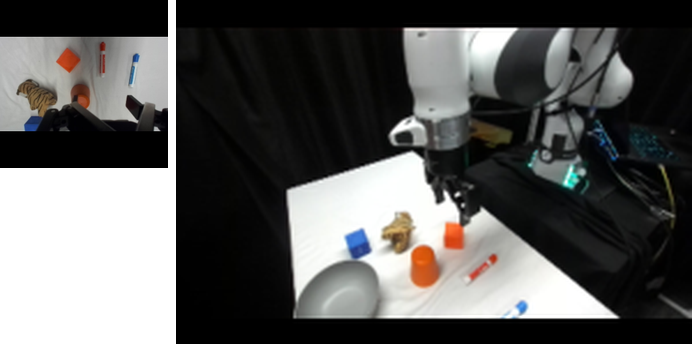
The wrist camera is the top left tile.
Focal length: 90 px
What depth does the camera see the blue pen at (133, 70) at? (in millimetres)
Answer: 341 millimetres
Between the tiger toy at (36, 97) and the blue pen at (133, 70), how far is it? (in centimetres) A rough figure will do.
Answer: 35 centimetres
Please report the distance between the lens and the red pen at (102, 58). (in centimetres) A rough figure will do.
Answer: 32 centimetres
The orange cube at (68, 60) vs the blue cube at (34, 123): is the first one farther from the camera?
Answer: No
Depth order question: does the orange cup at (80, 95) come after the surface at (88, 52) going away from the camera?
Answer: No
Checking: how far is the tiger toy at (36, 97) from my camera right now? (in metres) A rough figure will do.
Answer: 0.28 metres
